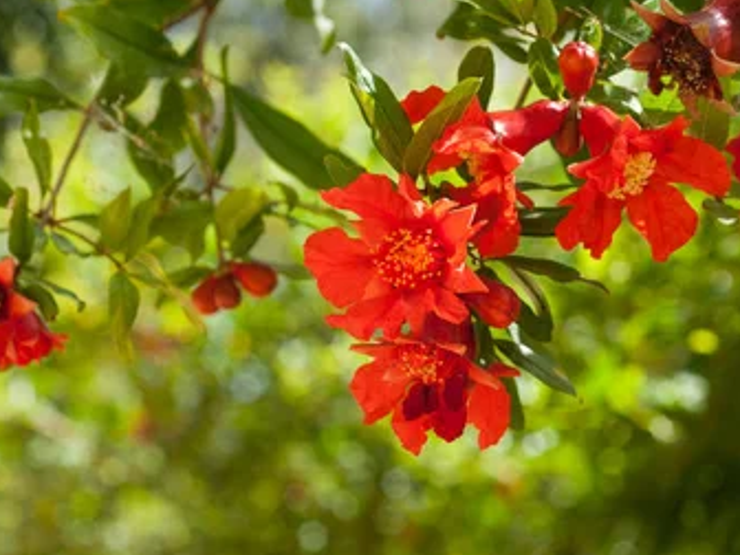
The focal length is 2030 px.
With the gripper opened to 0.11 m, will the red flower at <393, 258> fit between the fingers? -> yes
